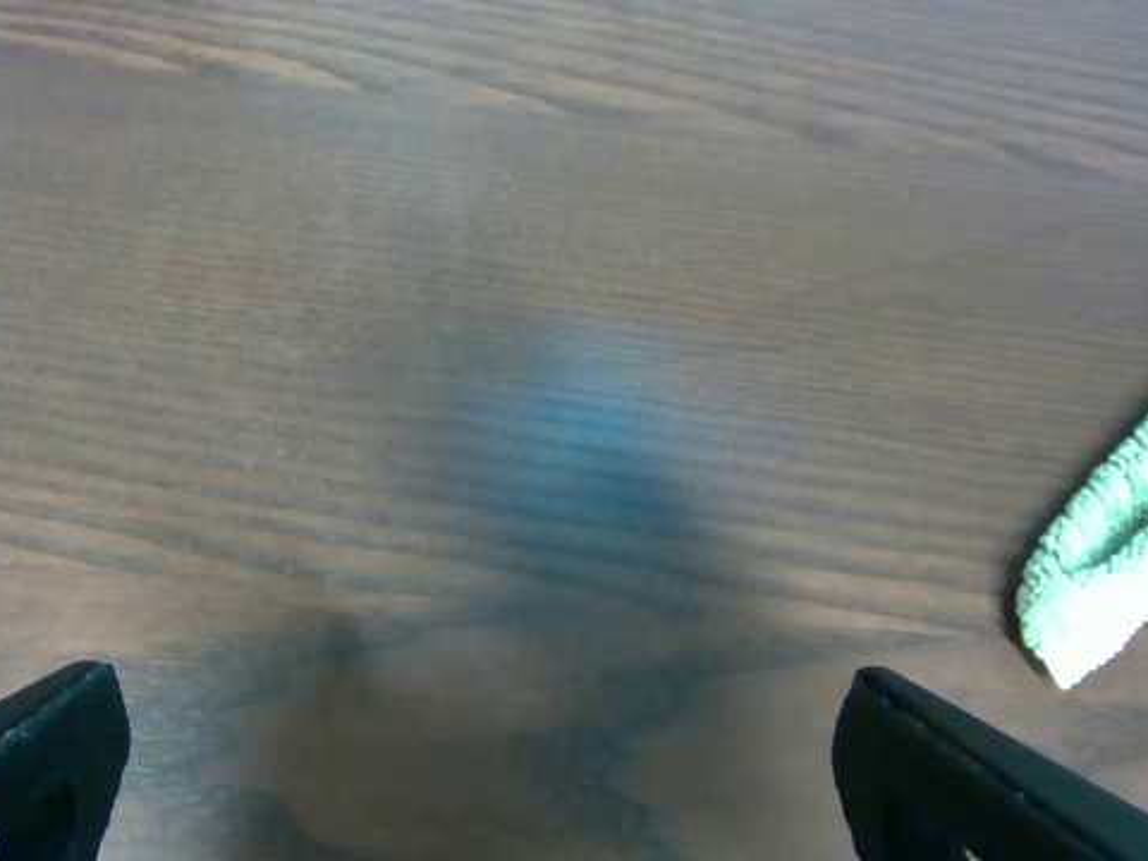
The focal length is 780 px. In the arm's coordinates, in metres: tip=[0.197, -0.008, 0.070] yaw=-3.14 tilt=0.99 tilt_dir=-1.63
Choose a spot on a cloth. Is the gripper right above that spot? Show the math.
Cloth: pixel (1130, 565)
Going straight down, the gripper lands at: (431, 782)
Error right in the image ~ 0.184 m
Error up in the image ~ 0.057 m
Image right, in the arm's axes = (cos(yaw), sin(yaw)) = (cos(-3.14), sin(-3.14)) = (-1.000, -0.002)
Image up, in the arm's axes = (-sin(yaw), cos(yaw)) = (0.002, -1.000)
Move = error right * image right + error up * image up = 0.184 * (-1.000, -0.002) + 0.057 * (0.002, -1.000) = (-0.184, -0.057) m
Target = tip + move = (0.197, -0.008) + (-0.184, -0.057) = (0.013, -0.065) m
Distance to move = sqrt((-0.184)**2 + (-0.057)**2) = 0.193 m
Lined up (within 0.02 m)? 0.193 >= 0.02, so no
